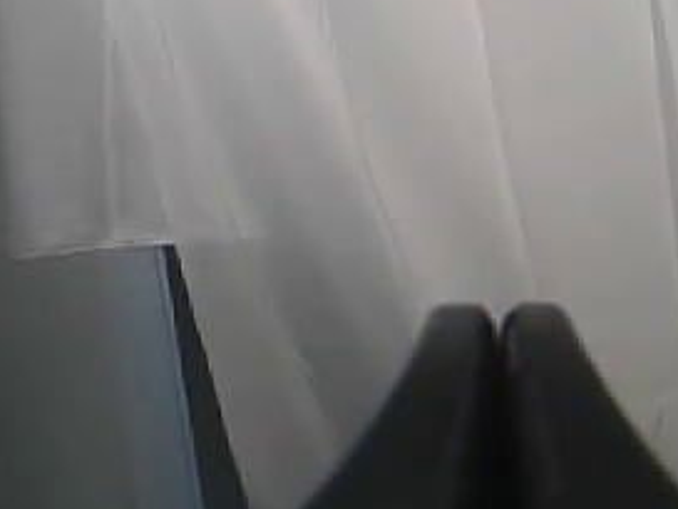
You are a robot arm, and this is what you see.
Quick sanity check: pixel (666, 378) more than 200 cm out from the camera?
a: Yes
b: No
b
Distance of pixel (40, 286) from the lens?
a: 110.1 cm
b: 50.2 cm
a
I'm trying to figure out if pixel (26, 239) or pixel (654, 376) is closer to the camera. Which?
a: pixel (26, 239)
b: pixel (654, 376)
b
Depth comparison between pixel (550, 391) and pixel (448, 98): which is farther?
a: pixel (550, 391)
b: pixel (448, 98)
b
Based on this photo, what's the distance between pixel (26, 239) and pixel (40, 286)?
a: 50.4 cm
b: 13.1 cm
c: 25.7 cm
b
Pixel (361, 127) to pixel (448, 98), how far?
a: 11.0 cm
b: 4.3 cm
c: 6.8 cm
c
